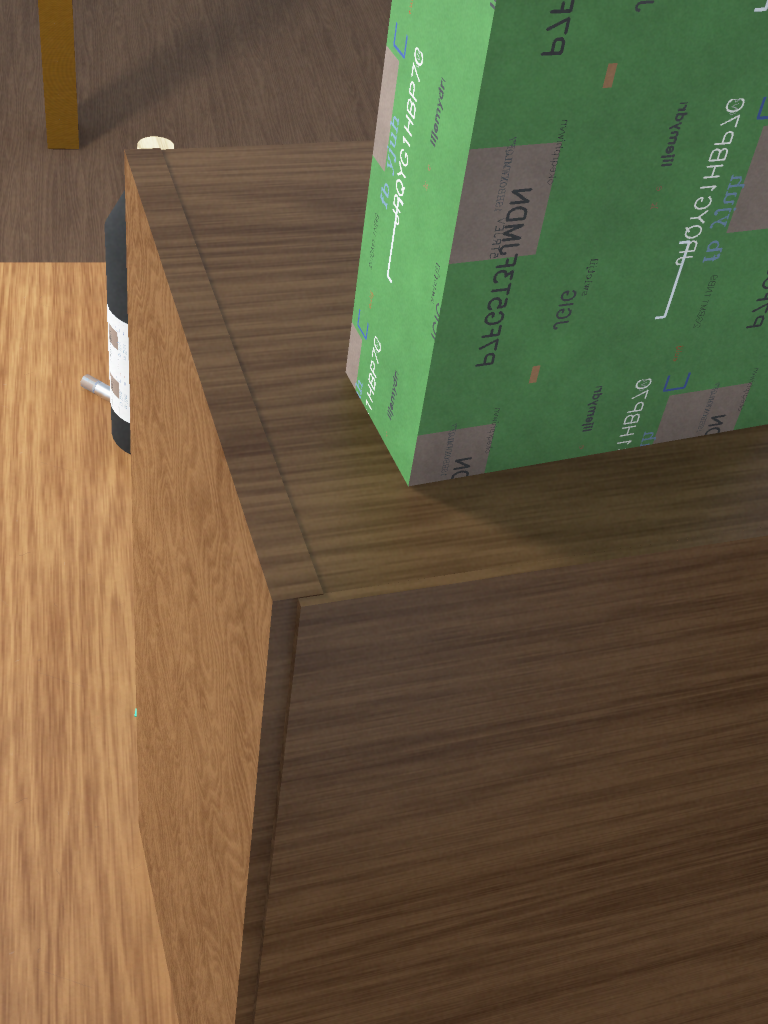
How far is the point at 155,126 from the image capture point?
3.058 m

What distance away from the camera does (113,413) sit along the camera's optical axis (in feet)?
4.065

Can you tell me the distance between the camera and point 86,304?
142.0cm

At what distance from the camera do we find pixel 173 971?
849mm

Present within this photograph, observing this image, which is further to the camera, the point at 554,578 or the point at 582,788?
the point at 582,788

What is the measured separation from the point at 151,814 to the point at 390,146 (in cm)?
57.3

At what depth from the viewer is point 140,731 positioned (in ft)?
2.810

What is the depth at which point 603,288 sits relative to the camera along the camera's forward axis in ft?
1.343

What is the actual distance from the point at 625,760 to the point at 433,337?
0.219 m

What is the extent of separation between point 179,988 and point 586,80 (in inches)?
26.06

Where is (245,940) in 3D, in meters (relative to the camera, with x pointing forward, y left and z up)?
(0.545, 0.059, -0.181)

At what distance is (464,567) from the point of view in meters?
0.417

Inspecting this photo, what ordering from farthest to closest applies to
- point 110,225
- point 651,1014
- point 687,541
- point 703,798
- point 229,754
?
point 110,225
point 651,1014
point 703,798
point 229,754
point 687,541

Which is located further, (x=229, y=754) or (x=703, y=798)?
(x=703, y=798)

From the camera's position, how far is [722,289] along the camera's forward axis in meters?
0.429

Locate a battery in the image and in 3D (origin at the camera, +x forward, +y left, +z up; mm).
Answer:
(96, 387), at (1302, 290, 126)

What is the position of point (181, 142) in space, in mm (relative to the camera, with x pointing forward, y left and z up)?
(3019, 474, 866)

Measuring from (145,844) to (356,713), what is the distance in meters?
0.537
